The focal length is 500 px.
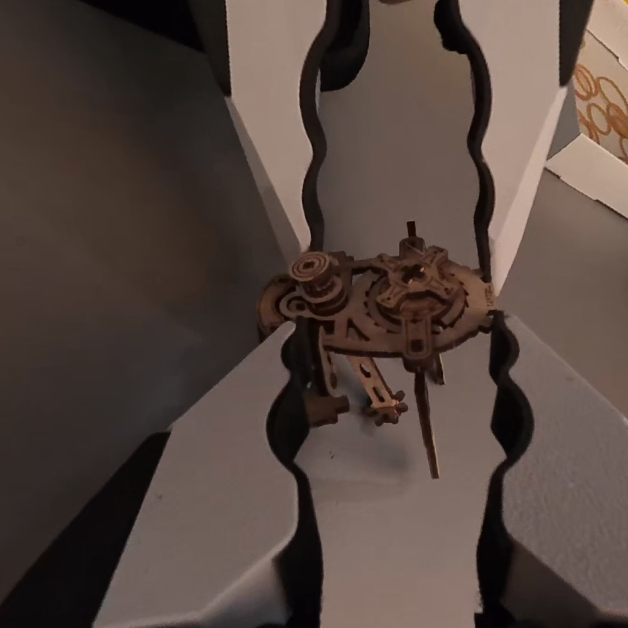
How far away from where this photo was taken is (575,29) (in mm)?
121

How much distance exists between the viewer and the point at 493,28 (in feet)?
0.409

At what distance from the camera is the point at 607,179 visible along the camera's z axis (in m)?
0.312

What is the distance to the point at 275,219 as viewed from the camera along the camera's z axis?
0.523 feet

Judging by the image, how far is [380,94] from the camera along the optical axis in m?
0.273

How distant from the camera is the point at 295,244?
15.9cm

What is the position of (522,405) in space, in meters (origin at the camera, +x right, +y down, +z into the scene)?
(0.042, 0.018, 0.090)

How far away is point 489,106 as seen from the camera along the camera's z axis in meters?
0.132

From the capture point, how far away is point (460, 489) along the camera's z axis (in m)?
0.203

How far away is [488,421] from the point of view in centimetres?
22.4
